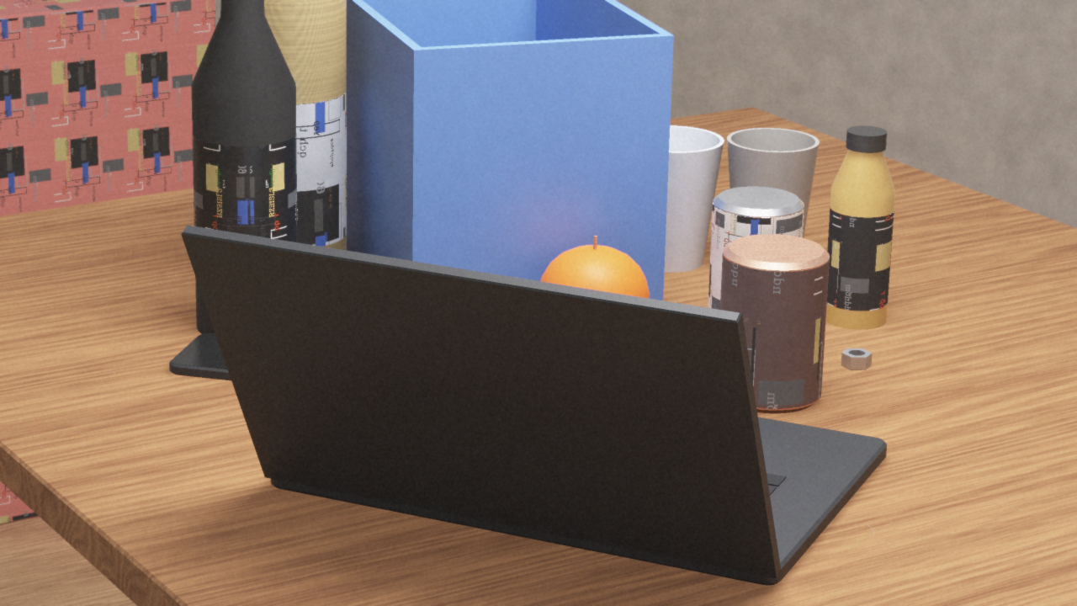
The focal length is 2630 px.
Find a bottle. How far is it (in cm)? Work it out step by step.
Position in the image: (861, 233)
Edge pixels: (854, 328), (867, 126)
Span in pixels = √((867 - 854)² + (328 - 126)²) = 202 px
Physical span ≈ 15.5 cm
Depth = focal length × physical span / span in pixels = 2630 × 15.5 / 202 = 201.8 cm
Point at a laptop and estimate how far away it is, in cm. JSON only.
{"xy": [519, 406], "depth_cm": 153.4}
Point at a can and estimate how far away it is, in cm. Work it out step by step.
Position in the image: (779, 315)
Edge pixels: (768, 413), (777, 234)
Span in pixels = √((777 - 768)² + (413 - 234)²) = 179 px
Physical span ≈ 12.5 cm
Depth = focal length × physical span / span in pixels = 2630 × 12.5 / 179 = 183.7 cm
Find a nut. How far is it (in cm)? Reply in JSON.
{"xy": [856, 358], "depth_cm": 191.5}
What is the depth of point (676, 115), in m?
5.545
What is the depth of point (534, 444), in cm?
155.4
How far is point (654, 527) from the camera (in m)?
1.566
